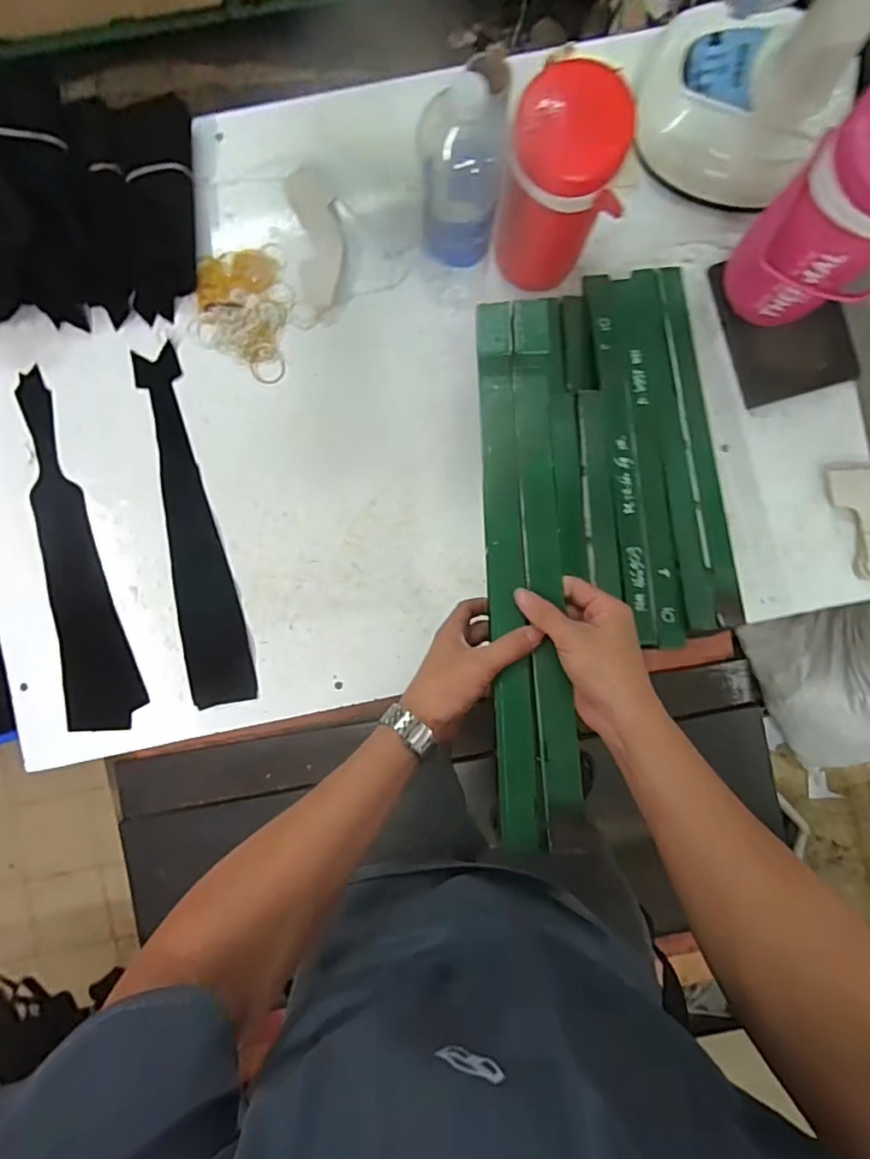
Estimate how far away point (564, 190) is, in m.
0.593
